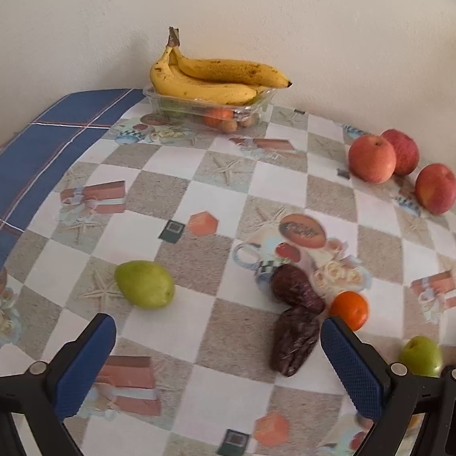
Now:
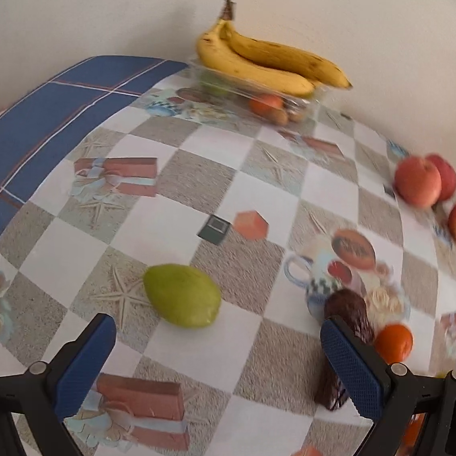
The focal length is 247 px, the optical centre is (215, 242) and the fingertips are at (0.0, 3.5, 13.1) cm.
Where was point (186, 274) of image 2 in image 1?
[144, 266]
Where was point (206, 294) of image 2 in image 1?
[158, 279]
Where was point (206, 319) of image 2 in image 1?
[162, 299]
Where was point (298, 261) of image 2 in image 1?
[246, 248]
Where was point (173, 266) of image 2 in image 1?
[134, 261]
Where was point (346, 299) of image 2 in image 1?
[284, 273]
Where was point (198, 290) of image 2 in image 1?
[152, 276]
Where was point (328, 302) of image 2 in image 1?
[270, 278]
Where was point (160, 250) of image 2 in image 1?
[130, 253]
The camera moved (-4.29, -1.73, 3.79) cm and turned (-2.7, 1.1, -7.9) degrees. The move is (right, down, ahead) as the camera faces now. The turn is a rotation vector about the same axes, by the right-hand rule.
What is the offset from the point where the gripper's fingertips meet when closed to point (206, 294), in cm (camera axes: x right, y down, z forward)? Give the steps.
Same point in image 1: (158, 279)
Lens distortion: small
With the camera's turn undone = (158, 279) rotated by (2.7, -1.1, 7.9) degrees = (150, 259)
Disparity in x = 150 − 206 = -56 px
Pixels from centre = 150 − 215 = -65 px
Depth = (focal length × move right − pixels from centre × move ahead) / disparity = (247 × (-4.29) − (-65) × 3.79) / (-56) = (-1059.63 − (-246.35)) / (-56) = -813.28 / (-56) = 14.5 cm
Right of the camera = (x − centre x) × depth / focal length = (206 − 215) × 14.5 / 247 = -0.5 cm
Down from the camera = (y − centre y) × depth / focal length = (294 − 242) × 14.5 / 247 = 3.1 cm
From the fingertips = (right, down, depth) − fingertips = (-0.5, 3.1, 14.5) − (0.0, 3.5, 13.1) = (-0.5, -0.4, 1.4) cm
Would closing now pinch that exact spot? no
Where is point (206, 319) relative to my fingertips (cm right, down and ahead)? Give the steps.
Same point in image 1: (162, 299)
Lens distortion: small
With the camera's turn undone = (162, 299) rotated by (2.7, -1.1, 7.9) degrees = (151, 279)
Disparity in x = 151 − 206 = -55 px
Pixels from centre = 151 − 215 = -64 px
Depth = (focal length × move right − pixels from centre × move ahead) / disparity = (247 × (-4.29) − (-64) × 3.79) / (-55) = (-1059.63 − (-242.56)) / (-55) = -817.07 / (-55) = 14.9 cm
Right of the camera ≈ -0.6 cm
Down from the camera ≈ 4.8 cm
From the fingertips = (right, down, depth) − fingertips = (-0.6, 4.8, 14.9) − (0.0, 3.5, 13.1) = (-0.6, 1.3, 1.8) cm
Would closing now pinch that exact spot? maybe
